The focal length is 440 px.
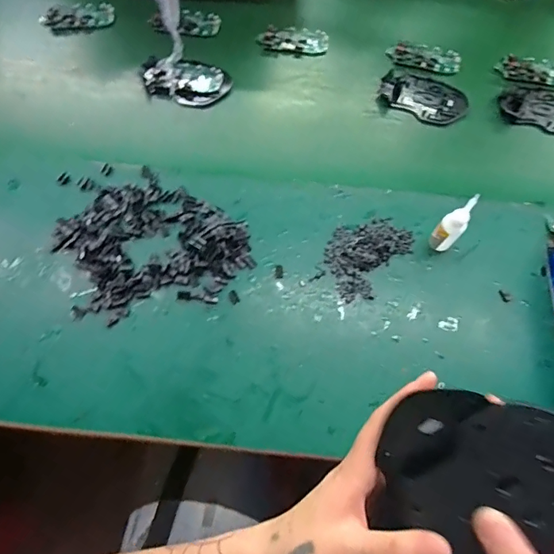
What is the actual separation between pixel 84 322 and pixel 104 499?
0.711m

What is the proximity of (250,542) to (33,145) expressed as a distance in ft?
1.593

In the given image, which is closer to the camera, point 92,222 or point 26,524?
point 92,222

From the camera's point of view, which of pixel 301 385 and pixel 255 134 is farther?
pixel 255 134

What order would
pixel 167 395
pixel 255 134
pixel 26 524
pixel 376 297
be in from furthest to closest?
pixel 26 524 > pixel 255 134 > pixel 376 297 > pixel 167 395

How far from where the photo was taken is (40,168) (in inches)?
19.93

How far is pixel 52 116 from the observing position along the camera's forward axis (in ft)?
1.783

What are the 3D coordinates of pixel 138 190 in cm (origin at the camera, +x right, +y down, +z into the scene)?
(-15.9, -9.9, 50.1)

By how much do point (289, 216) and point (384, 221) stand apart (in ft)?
0.357

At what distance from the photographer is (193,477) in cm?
50.3

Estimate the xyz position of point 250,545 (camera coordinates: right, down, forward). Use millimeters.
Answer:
(-18, 184, 300)

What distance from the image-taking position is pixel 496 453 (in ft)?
0.829

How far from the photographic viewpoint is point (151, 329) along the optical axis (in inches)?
17.58

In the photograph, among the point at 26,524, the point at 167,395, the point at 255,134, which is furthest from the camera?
the point at 26,524

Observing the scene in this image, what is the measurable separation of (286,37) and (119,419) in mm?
538

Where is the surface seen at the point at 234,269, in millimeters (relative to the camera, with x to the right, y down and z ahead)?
(-45, -8, 470)

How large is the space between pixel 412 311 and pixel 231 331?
0.630ft

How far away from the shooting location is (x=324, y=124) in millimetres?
553

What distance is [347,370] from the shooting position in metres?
0.432

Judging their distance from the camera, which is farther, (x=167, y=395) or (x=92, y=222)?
(x=92, y=222)

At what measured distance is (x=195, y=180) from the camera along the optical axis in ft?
1.686

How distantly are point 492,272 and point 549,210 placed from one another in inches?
4.67

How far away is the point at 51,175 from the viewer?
19.80 inches
